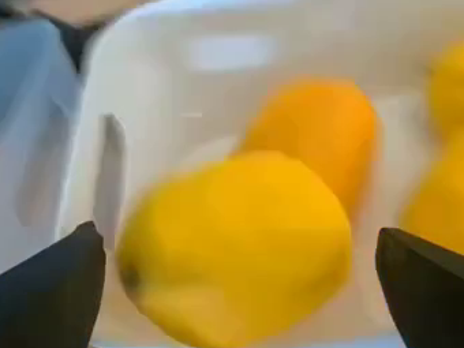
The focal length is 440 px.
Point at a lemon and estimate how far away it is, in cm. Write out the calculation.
Location: (315, 123)
Endpoints: (268, 101), (372, 160)
Apparent size = √((372 - 268)² + (160 - 101)²) = 120 px
True size ≈ 4.5 cm
Distance from the camera = focal length × true size / apparent size = 440 × 4.5 / 120 = 16.5 cm
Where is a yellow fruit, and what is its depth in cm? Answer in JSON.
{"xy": [234, 250], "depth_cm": 12.4}
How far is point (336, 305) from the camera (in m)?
0.159
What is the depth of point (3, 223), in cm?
23.7
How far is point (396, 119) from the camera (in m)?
0.198
